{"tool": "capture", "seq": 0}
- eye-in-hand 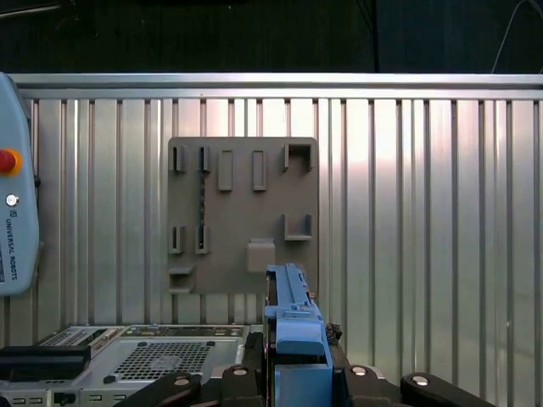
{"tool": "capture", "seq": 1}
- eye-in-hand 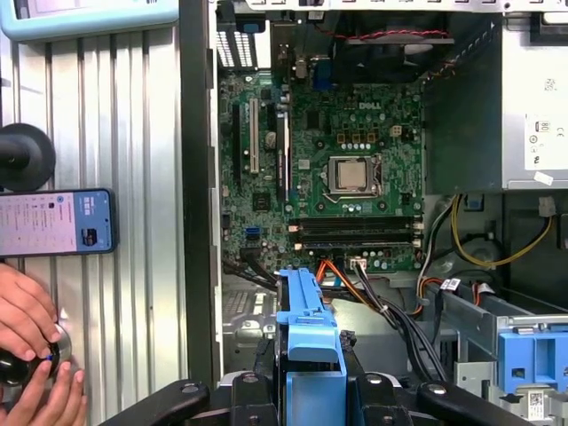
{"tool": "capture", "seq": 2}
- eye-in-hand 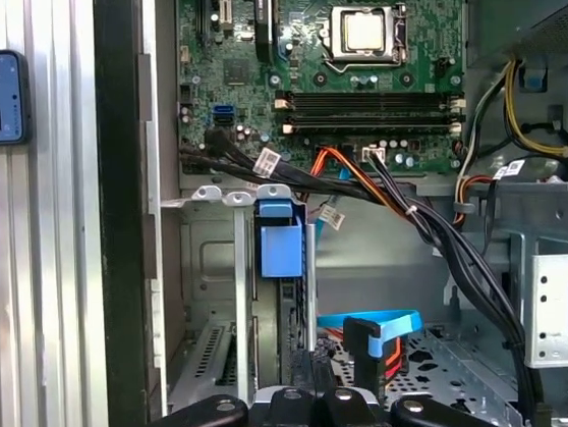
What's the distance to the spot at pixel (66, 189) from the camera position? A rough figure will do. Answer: Approximately 36 cm.
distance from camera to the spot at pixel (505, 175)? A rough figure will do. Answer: Approximately 28 cm.
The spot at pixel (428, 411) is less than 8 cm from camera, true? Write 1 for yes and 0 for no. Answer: 0
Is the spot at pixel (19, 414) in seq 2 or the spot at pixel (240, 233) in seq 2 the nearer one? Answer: The spot at pixel (240, 233) in seq 2.
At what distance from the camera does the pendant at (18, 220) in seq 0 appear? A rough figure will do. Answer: Approximately 43 cm.
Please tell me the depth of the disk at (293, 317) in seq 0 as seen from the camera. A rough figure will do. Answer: Approximately 13 cm.
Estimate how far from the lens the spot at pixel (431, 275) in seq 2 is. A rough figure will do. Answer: Approximately 38 cm.
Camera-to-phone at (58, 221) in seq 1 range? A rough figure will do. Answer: Approximately 42 cm.
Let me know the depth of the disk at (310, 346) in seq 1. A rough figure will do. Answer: Approximately 12 cm.
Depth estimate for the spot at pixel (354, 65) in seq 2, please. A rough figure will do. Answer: Approximately 34 cm.
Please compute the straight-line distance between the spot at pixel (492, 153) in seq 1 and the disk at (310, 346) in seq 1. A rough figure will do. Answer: Approximately 26 cm.
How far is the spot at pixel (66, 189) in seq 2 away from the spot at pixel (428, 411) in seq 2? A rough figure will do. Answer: Approximately 35 cm.
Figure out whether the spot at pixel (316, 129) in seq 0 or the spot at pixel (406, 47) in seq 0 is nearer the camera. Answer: The spot at pixel (316, 129) in seq 0.
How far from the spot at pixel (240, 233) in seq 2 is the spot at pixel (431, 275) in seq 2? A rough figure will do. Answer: Approximately 24 cm.
